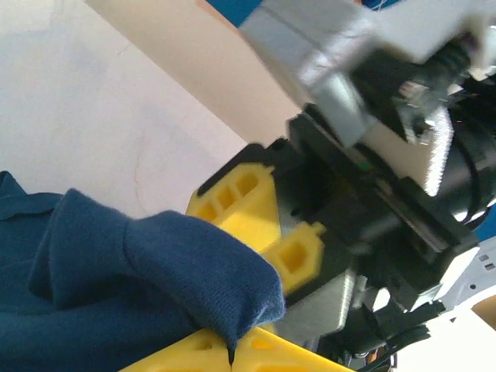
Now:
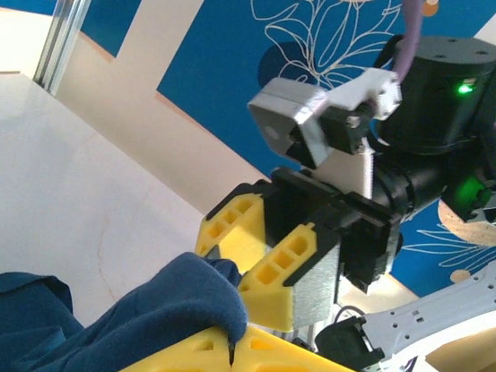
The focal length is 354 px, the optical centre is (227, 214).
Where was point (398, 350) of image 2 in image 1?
[461, 300]
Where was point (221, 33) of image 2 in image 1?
out of view
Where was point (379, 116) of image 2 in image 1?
moved
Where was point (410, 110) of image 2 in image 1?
moved
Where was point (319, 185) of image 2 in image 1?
moved
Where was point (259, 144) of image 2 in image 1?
hidden
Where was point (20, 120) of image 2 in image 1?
[48, 26]
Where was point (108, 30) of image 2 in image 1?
out of view
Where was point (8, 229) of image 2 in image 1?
[40, 147]
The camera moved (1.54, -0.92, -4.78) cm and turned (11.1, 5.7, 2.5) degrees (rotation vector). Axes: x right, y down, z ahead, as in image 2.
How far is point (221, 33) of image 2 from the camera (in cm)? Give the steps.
Match in image 1: out of view, so can't triangulate
Depth: about 66.8 cm
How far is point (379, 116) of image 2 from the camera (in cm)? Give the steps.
Match in image 1: it moved, so can't triangulate
Depth: about 17.7 cm
